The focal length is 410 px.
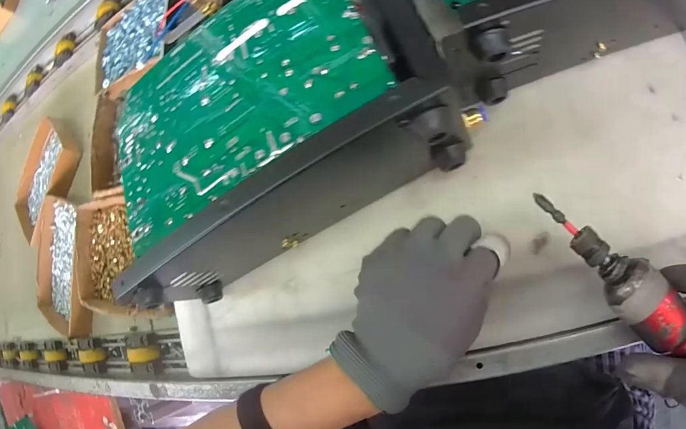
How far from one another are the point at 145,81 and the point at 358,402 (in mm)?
312

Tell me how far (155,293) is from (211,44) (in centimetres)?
19.3

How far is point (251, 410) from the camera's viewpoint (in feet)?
0.857

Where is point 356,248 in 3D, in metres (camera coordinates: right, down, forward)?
(0.011, 0.028, 0.336)

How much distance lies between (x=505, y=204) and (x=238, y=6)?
0.263m

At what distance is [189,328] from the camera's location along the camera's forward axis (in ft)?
1.316

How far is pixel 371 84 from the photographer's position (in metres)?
0.225

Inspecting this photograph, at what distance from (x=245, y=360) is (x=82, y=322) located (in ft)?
1.255

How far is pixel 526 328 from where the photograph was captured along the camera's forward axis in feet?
0.942

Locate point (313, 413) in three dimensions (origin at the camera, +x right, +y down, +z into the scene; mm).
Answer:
(-23, 128, 244)

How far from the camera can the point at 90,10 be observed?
22.79 inches

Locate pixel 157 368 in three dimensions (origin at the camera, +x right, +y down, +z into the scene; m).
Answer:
(-0.246, 0.191, 0.460)

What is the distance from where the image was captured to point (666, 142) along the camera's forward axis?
25.0 cm

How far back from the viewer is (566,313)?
275 millimetres

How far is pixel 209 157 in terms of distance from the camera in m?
0.268

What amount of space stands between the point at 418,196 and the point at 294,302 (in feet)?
0.467

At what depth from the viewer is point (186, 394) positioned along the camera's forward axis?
1.280 ft
